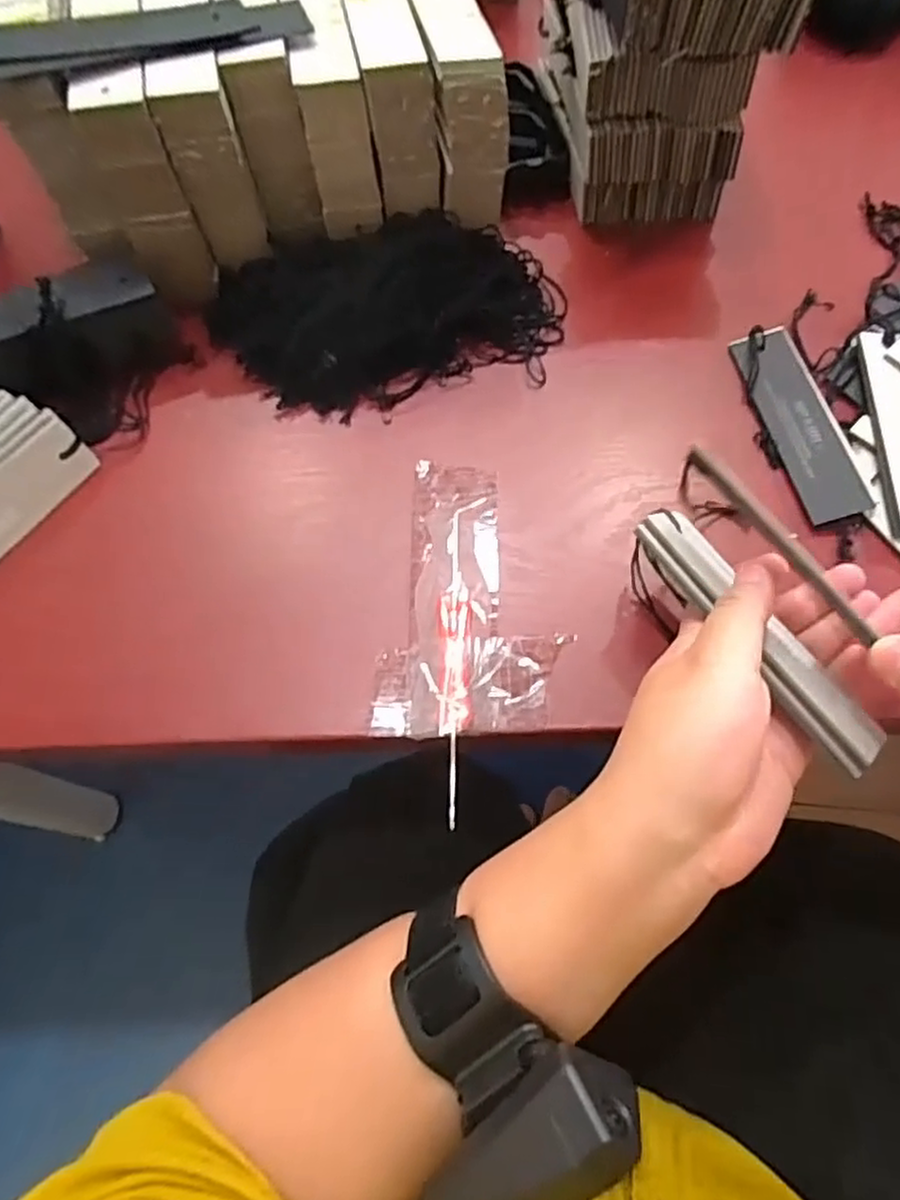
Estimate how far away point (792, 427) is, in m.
0.374
